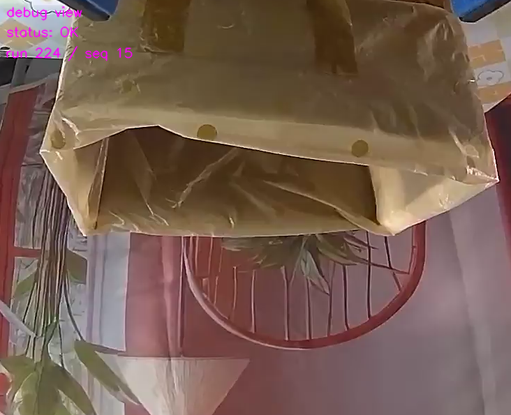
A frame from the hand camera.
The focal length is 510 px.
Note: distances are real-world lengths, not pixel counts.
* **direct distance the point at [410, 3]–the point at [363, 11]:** 46 millimeters
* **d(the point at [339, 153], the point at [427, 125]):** 70 millimeters
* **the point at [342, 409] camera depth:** 740 millimeters
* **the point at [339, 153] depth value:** 302 millimeters
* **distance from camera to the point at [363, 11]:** 339 millimeters
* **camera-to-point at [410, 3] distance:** 354 millimeters
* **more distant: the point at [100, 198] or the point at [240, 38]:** the point at [100, 198]
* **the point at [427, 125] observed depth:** 324 millimeters
